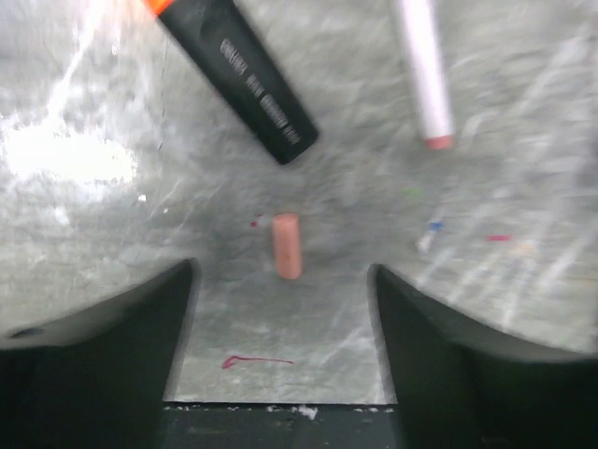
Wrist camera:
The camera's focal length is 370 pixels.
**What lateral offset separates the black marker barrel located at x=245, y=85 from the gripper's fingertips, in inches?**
left: 0.6 in

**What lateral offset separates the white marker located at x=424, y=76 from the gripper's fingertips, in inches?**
right: 2.4 in

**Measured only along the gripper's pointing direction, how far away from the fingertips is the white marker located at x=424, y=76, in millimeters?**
about 75 mm

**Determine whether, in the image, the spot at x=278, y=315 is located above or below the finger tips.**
below

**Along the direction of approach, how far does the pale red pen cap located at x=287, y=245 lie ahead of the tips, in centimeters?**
about 2.4 cm

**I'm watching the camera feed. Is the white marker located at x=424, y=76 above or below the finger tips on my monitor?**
above

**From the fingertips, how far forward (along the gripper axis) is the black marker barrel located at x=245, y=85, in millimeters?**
about 51 mm

